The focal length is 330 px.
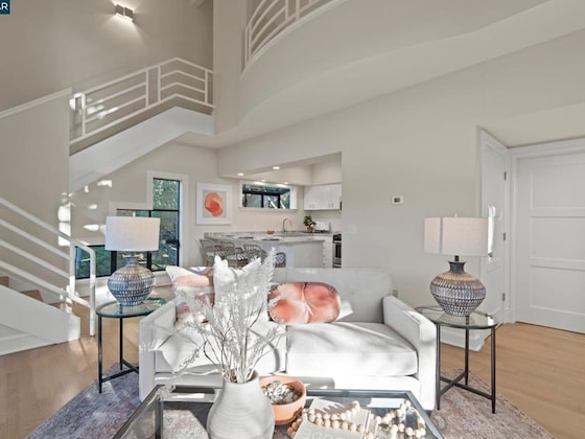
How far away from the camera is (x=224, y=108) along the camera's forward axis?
529 cm

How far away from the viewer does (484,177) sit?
343 centimetres

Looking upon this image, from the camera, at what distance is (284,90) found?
3.59 metres

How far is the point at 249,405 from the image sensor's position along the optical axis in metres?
1.21

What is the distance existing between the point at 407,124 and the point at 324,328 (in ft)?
8.09

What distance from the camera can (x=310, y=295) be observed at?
2536 millimetres

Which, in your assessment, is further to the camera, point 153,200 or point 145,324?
point 153,200

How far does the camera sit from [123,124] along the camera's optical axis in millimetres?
5429

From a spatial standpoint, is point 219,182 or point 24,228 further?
point 219,182

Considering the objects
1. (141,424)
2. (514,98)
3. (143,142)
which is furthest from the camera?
(143,142)

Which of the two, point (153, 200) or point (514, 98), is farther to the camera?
point (153, 200)

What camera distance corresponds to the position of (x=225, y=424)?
46.9 inches

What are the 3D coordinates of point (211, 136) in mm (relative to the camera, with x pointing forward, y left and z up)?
(5576, 1388, 1418)

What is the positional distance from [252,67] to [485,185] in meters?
3.00

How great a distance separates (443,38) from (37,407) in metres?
3.93

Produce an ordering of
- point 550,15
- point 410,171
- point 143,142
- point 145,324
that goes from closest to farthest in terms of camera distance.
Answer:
point 145,324, point 550,15, point 410,171, point 143,142

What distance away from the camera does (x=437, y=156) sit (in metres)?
3.48

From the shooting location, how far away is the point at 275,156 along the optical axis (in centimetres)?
531

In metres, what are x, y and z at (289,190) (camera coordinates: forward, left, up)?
(8.29, 0.08, 0.72)

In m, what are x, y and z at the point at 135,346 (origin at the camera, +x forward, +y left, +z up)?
(3.17, 1.54, -1.25)

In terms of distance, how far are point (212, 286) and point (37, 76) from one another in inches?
173

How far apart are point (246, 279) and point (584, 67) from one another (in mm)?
3143

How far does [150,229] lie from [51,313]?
1.59 m
